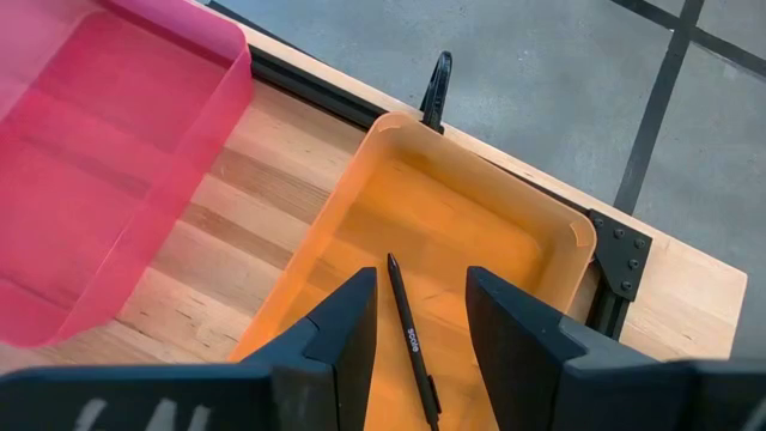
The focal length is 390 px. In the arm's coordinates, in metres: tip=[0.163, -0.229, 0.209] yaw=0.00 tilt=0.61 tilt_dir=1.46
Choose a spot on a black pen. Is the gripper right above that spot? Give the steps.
Black pen: pixel (407, 329)
Going straight down, the gripper lands at: (381, 305)
Gap right in the picture ≈ 0.021 m
Gap up in the picture ≈ -0.020 m
Picture right, in the arm's axes = (cos(yaw), sin(yaw)) = (cos(0.00), sin(0.00)) = (1.000, 0.000)
Picture up, in the arm's axes = (-sin(yaw), cos(yaw)) = (0.000, 1.000)
Move = gap right × picture right + gap up × picture up = 0.021 × (1.000, 0.000) + (-0.020) × (0.000, 1.000) = (0.021, -0.020) m
Target = tip + move = (0.163, -0.229) + (0.021, -0.020) = (0.184, -0.249) m
Length of the move = √(0.021² + (-0.020)²) = 0.029 m
Lined up (within 0.02 m)? 0.029 ≥ 0.02, so no
